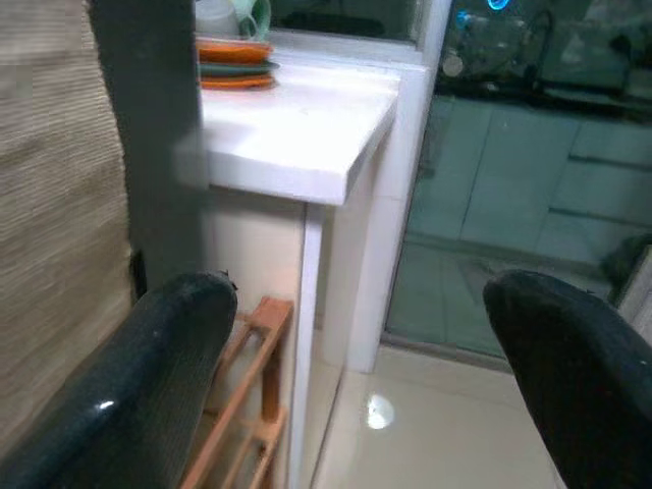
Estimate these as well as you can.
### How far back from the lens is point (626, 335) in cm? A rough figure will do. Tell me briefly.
The camera's distance to point (626, 335) comes out to 7 cm.

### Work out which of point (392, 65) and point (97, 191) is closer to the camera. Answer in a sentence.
Of point (392, 65) and point (97, 191), the camera is closer to point (97, 191).

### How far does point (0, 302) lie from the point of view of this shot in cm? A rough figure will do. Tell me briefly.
Point (0, 302) has a depth from the camera of 15 cm.

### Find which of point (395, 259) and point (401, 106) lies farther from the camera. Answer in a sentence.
When point (395, 259) and point (401, 106) are compared by camera distance, the farther is point (395, 259).

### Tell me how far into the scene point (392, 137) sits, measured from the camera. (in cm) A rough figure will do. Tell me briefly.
Judging by eye, point (392, 137) is 81 cm from the camera.

